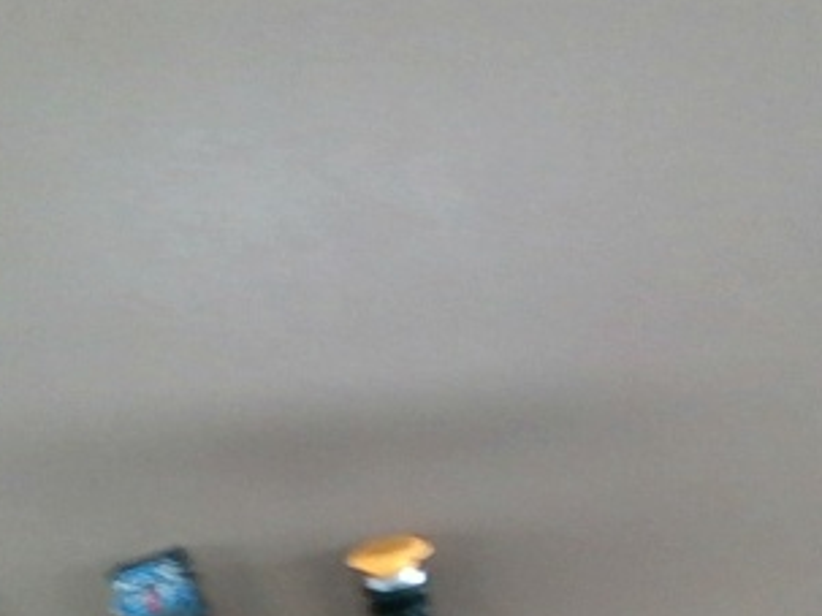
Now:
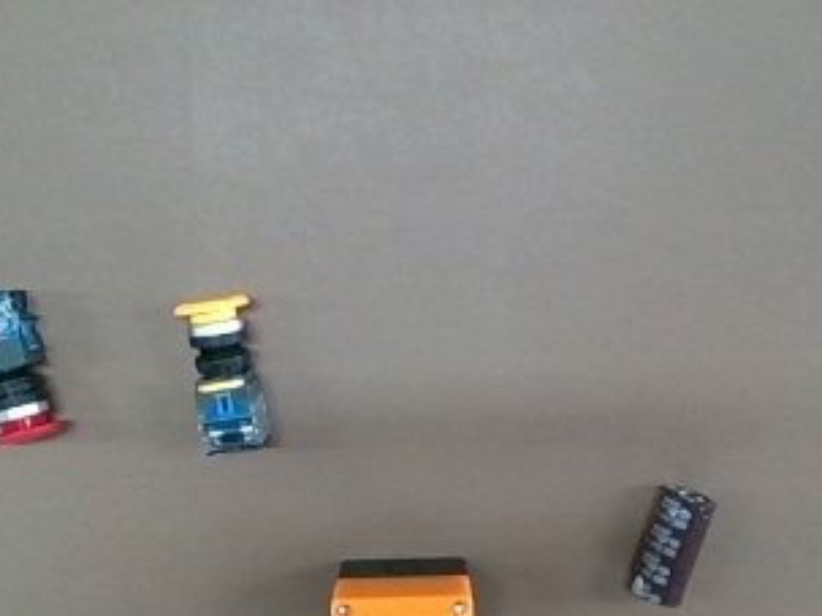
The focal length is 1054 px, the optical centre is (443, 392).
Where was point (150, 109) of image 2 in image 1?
[309, 352]
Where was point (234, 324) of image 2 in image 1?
[415, 575]
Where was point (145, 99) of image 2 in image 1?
[303, 342]
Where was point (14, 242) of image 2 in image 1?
[167, 498]
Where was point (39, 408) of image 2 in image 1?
out of view
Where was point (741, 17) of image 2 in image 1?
out of view
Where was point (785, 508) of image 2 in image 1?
out of view
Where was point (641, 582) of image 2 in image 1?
out of view
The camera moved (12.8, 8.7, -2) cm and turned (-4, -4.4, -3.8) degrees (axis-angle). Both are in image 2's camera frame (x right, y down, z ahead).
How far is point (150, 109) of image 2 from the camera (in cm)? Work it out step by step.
Match in image 1: (309, 352)
Lens distortion: small
With the camera's turn undone = (309, 352) rotated by (4, 4.4, 3.8) degrees = (395, 272)
Disparity in x = 395 - 150 = 245 px
Pixels from centre = 395 - 443 = -48 px
Depth = (focal length * move right - pixels from centre * move ahead) / disparity = (1054 * 12.8 - (-48) * (-2)) / 245 = (13491.2 - 96) / 245 = 13395.2 / 245 = 54.7 cm
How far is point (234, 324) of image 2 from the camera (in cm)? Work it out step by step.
Match in image 1: (415, 575)
Lens distortion: small
With the camera's turn undone = (415, 575) rotated by (4, 4.4, 3.8) degrees = (486, 501)
Disparity in x = 486 - 234 = 252 px
Pixels from centre = 486 - 443 = 43 px
Depth = (focal length * move right - pixels from centre * move ahead) / disparity = (1054 * 12.8 - 43 * (-2)) / 252 = (13491.2 - (-86)) / 252 = 13577.2 / 252 = 53.9 cm
